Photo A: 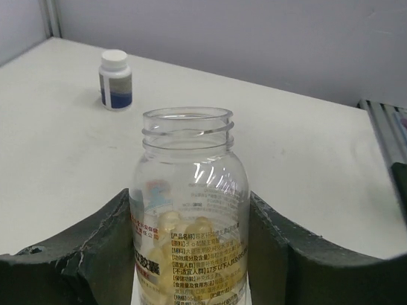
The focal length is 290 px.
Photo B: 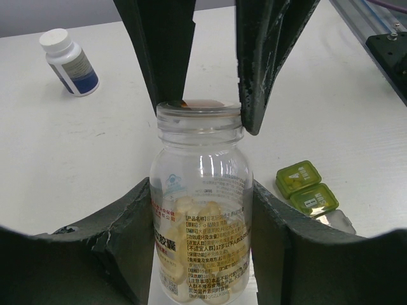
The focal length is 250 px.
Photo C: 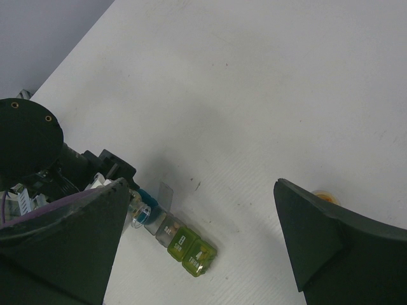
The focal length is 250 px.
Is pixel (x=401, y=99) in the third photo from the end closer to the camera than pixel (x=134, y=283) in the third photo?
No.
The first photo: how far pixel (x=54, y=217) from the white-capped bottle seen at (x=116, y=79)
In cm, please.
22.5
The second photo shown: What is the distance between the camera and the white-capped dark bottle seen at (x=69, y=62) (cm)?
34.0
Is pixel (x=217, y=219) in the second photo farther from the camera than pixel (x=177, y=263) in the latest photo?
No.
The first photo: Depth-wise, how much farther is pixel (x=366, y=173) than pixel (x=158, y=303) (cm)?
34.9
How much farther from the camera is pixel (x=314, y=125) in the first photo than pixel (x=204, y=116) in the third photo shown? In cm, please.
12.1
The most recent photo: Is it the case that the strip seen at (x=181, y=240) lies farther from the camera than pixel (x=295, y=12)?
No.
